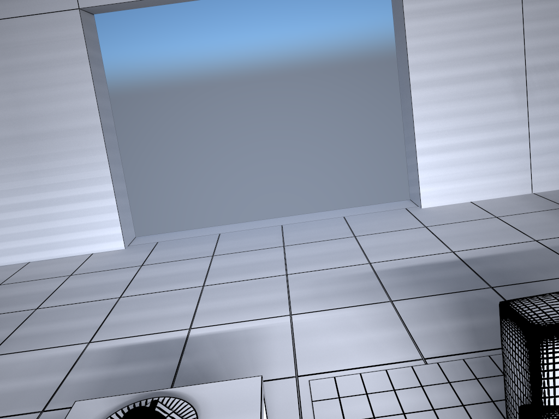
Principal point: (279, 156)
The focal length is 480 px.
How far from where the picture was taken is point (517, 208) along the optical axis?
420cm

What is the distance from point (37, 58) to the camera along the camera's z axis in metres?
4.27

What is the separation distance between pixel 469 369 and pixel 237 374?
1.08 metres

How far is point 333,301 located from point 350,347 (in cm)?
53

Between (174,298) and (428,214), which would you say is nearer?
(174,298)

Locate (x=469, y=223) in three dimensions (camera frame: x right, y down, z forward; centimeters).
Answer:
(157, 56, 398)

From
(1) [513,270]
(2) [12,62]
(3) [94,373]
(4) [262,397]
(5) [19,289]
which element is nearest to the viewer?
(4) [262,397]

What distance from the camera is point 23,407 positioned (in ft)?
7.57

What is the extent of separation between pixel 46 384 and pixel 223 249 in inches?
74.4

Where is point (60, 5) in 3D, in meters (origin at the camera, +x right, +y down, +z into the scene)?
(-1.92, -1.32, 4.21)

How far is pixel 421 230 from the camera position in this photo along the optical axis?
398 cm

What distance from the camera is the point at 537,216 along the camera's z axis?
3949 mm

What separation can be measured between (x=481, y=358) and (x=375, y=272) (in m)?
1.12

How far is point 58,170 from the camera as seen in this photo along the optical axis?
4433 mm

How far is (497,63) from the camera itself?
4.38 m

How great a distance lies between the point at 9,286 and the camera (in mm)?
3987

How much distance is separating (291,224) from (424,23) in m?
2.22

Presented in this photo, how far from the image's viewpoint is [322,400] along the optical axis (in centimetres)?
207

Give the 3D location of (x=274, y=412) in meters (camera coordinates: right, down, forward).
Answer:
(-0.02, 1.09, 2.04)

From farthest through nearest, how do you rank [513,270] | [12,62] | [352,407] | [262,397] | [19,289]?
[12,62]
[19,289]
[513,270]
[352,407]
[262,397]

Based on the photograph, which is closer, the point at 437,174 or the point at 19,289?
the point at 19,289

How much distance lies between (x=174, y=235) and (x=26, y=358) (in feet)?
6.85
